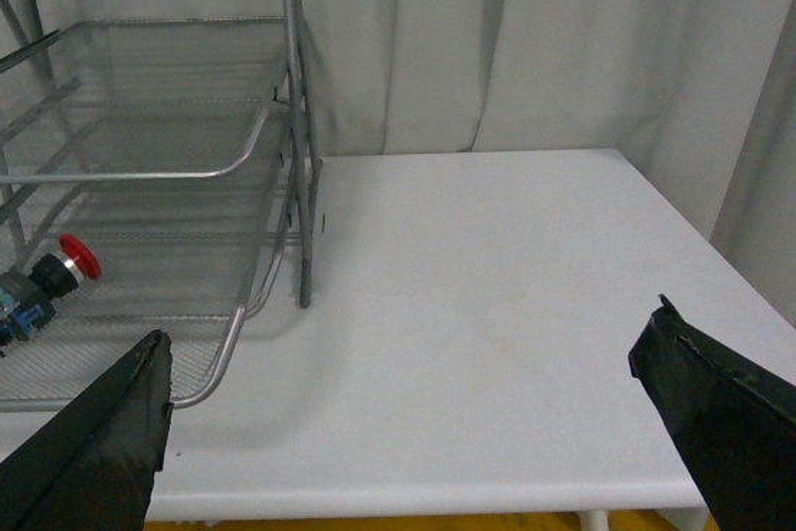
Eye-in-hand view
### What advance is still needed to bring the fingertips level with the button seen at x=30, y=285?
Looks like 19.7 cm.

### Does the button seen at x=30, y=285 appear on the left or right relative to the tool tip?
Going by the photo, left.

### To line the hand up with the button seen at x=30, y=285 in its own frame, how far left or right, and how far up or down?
It's 19.3 cm left and 14.5 cm down in the gripper's frame.

